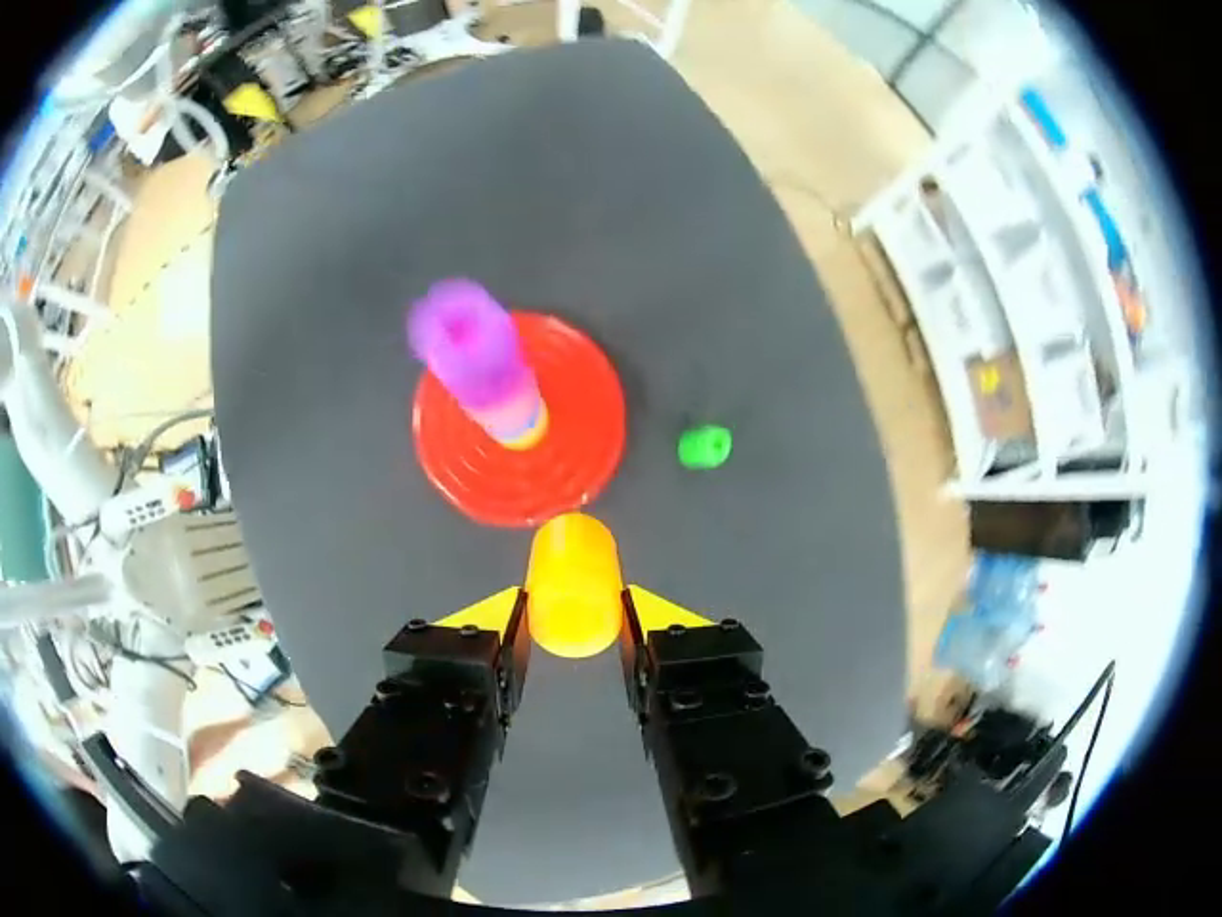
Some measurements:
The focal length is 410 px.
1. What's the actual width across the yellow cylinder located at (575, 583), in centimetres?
2.7
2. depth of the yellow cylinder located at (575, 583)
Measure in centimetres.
10.6
